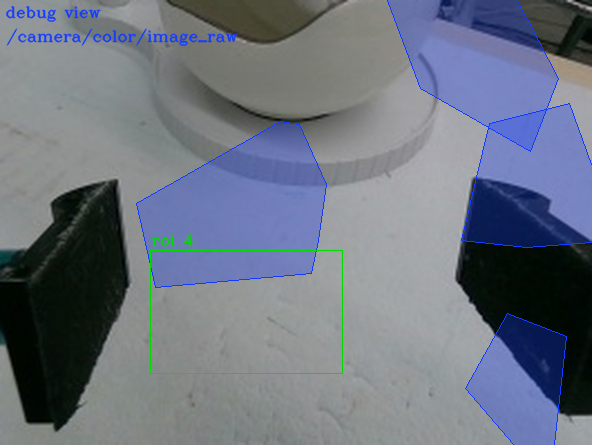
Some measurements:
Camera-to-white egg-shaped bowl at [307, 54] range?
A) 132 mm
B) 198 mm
B) 198 mm
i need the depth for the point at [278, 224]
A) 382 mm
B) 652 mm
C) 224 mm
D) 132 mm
C) 224 mm
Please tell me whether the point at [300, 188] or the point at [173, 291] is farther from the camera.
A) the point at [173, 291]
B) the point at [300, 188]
B) the point at [300, 188]
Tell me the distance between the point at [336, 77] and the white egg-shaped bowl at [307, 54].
18 mm
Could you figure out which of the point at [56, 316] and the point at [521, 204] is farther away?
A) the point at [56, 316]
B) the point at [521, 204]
B) the point at [521, 204]
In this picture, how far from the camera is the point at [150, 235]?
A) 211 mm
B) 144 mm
A) 211 mm
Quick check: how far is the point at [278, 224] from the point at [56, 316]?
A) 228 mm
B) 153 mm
B) 153 mm
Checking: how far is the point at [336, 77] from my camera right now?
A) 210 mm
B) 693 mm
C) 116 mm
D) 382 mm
A) 210 mm
